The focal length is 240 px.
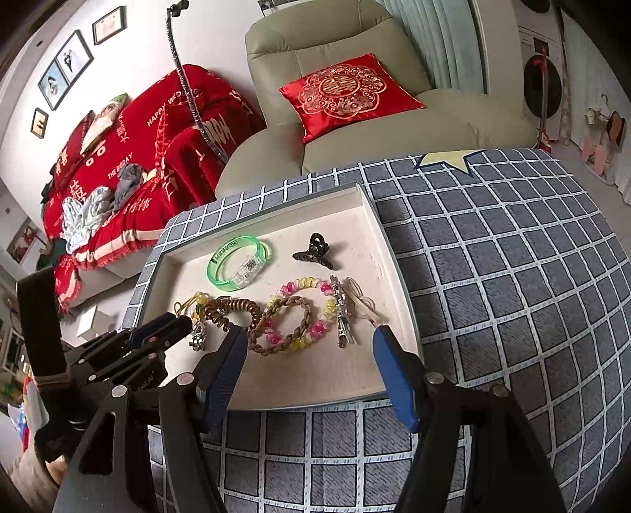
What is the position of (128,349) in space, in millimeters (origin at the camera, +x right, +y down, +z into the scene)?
(-162, 72, 165)

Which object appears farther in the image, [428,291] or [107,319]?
[107,319]

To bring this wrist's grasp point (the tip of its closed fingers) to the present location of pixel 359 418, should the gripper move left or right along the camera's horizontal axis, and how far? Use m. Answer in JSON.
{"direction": "right", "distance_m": 0.035}

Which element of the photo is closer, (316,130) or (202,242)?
(202,242)

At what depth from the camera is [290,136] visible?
72.5cm

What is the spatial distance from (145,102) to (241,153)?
1.062 metres

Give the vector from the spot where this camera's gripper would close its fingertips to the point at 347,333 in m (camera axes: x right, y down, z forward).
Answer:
(0.029, 0.014, 0.057)

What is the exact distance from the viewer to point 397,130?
1.742 ft

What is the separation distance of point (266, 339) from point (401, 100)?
31.05 inches

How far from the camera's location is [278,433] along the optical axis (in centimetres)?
15.9

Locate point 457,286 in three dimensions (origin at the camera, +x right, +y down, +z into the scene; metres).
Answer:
(0.128, 0.015, 0.181)

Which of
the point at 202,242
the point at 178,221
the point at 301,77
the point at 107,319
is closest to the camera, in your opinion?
the point at 202,242

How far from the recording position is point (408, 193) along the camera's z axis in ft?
0.870

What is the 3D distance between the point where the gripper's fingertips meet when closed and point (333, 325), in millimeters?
72

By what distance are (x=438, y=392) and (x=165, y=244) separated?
0.445m

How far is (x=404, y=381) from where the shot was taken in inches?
3.00

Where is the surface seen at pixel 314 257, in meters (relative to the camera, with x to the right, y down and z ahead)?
(0.006, -0.012, 0.234)

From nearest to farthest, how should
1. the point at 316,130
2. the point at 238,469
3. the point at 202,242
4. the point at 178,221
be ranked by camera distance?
1. the point at 238,469
2. the point at 202,242
3. the point at 178,221
4. the point at 316,130

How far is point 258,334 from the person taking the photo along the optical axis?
20.9 cm

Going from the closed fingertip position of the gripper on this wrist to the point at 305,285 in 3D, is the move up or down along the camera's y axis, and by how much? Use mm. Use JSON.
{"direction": "up", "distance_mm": 21}

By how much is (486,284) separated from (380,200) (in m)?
0.156

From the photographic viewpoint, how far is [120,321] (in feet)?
3.963

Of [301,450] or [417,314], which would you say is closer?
[301,450]

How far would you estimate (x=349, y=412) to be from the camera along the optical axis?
155 mm

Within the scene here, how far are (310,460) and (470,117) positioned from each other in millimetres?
803

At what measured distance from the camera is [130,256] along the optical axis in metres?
1.007

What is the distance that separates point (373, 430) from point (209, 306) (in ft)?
0.600
